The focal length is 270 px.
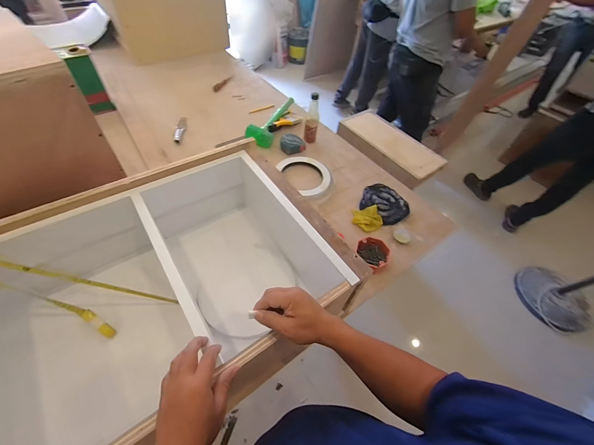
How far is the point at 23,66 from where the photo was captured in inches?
18.12

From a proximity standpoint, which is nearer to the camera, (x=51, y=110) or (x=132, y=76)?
(x=51, y=110)

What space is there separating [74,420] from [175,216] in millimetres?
511

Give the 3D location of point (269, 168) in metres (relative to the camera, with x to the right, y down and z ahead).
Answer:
(-0.073, -0.141, 0.704)

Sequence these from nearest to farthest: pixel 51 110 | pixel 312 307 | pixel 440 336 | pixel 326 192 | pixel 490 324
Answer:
pixel 312 307, pixel 51 110, pixel 326 192, pixel 440 336, pixel 490 324

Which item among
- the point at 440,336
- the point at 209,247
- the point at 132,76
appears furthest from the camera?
the point at 440,336

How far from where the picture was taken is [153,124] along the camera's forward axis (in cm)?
113.5

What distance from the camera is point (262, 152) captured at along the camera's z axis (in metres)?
1.09

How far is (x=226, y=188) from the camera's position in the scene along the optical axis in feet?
2.81

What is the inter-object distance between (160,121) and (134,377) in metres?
0.99

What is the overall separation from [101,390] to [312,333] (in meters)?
0.47

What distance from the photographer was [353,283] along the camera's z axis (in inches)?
20.54

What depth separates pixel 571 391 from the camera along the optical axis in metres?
1.42

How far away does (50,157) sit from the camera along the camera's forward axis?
0.56 metres

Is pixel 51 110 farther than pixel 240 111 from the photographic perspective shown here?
No

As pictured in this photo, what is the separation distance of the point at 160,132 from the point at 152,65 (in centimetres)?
65.4

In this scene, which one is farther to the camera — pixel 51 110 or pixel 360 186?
pixel 360 186

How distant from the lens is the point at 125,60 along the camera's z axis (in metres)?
1.47

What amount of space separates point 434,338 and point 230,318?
4.400ft

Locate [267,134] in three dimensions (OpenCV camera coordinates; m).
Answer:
(-0.114, -0.348, 1.062)

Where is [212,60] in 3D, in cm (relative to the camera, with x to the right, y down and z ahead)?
(-49.4, -94.7, 157.2)

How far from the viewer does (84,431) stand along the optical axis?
50.0 centimetres

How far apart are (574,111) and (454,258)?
1.35 metres
